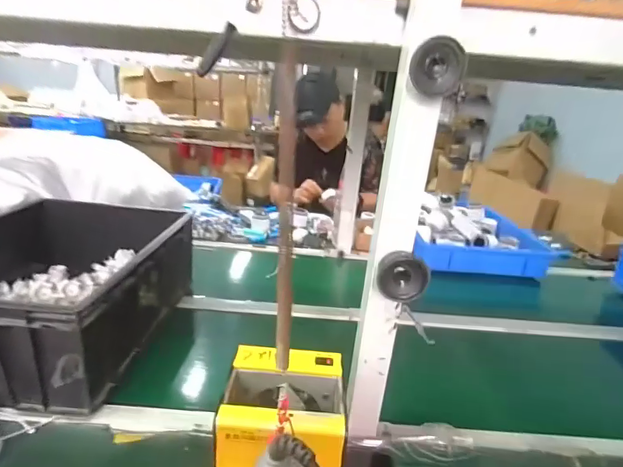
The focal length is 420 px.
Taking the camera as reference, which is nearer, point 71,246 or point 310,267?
point 71,246

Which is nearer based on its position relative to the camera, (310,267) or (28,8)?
(28,8)

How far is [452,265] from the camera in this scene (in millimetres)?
1124

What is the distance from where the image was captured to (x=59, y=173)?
0.994m

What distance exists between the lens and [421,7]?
44.2 cm

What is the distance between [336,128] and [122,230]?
3.012 ft

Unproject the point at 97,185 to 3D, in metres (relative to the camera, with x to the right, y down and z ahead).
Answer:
(-0.558, -0.122, 1.109)

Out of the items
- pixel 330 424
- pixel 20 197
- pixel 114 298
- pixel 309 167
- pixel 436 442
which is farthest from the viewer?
pixel 309 167

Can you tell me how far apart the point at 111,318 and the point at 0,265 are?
0.419 metres

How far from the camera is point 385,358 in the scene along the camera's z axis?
512 millimetres

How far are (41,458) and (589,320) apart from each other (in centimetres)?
139.7

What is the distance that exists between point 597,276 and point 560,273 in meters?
0.115

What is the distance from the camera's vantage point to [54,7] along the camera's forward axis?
1.424ft

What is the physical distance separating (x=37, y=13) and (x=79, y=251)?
661 millimetres

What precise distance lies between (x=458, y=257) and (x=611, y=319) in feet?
1.368

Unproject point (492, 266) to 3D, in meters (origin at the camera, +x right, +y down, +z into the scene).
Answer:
(0.494, 0.092, 1.159)

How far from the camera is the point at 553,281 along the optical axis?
1.363 m

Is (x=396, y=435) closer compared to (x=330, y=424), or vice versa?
(x=330, y=424)

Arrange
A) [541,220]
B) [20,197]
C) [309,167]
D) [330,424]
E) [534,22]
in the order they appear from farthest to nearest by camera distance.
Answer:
1. [541,220]
2. [309,167]
3. [20,197]
4. [534,22]
5. [330,424]

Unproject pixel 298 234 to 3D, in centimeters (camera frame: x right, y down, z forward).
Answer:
(-4.0, 0.6, 134.9)

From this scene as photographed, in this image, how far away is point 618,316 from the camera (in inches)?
42.19

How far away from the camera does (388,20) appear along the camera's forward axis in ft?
1.429

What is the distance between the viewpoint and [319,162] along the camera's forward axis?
1759 mm
